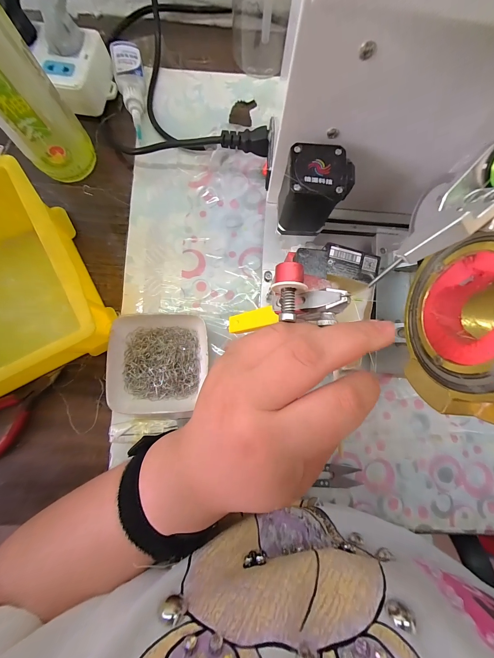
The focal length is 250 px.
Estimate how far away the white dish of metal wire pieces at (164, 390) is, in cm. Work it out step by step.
Edges: (156, 314), (156, 416)
Real size ≈ 10.7 cm
Size in the image = 416 - 314 = 102 px
Depth = focal length × real size / size in the image = 250 × 10.7 / 102 = 26.2 cm
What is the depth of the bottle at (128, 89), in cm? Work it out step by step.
Edges: (121, 40), (140, 141)
Real size ≈ 12.2 cm
Size in the image = √((140 - 121)² + (141 - 40)²) = 103 px
Depth = focal length × real size / size in the image = 250 × 12.2 / 103 = 29.6 cm
